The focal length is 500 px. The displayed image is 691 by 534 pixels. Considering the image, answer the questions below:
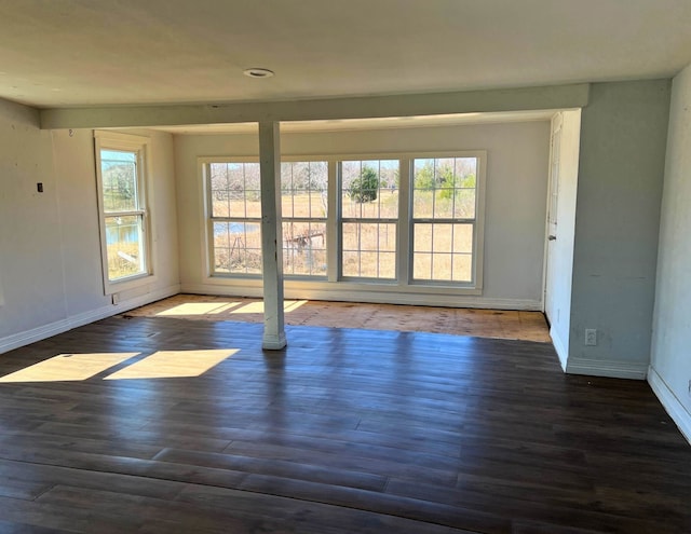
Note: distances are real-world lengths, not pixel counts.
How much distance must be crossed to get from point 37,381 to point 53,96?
8.02 ft

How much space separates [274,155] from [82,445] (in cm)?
278

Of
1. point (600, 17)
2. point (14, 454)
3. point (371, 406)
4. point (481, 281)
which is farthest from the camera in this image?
point (481, 281)

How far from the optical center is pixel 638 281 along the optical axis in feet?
12.7

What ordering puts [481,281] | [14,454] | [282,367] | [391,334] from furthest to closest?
[481,281], [391,334], [282,367], [14,454]

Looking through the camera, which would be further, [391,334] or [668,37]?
[391,334]

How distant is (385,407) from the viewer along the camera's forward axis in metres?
3.46

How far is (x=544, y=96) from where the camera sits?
383 centimetres

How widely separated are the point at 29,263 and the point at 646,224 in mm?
5537

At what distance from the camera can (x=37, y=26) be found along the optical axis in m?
2.48

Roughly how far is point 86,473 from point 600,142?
405 cm

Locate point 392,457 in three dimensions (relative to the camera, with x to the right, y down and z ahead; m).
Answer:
(0.26, 1.05, 2.79)

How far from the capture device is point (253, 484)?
253 centimetres

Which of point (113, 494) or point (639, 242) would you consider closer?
point (113, 494)

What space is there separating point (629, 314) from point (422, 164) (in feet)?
11.1

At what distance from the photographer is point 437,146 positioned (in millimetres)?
6398

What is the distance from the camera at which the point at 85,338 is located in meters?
5.19

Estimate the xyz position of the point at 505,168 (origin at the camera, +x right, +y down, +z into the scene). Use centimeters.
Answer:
(198, -121, 623)

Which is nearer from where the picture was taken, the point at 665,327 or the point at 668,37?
the point at 668,37

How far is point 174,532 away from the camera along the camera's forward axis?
2.17 meters

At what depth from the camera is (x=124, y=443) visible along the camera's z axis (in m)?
2.96

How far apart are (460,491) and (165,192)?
6.01 m

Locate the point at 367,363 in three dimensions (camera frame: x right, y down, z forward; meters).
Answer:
(0.19, 0.84, 4.39)
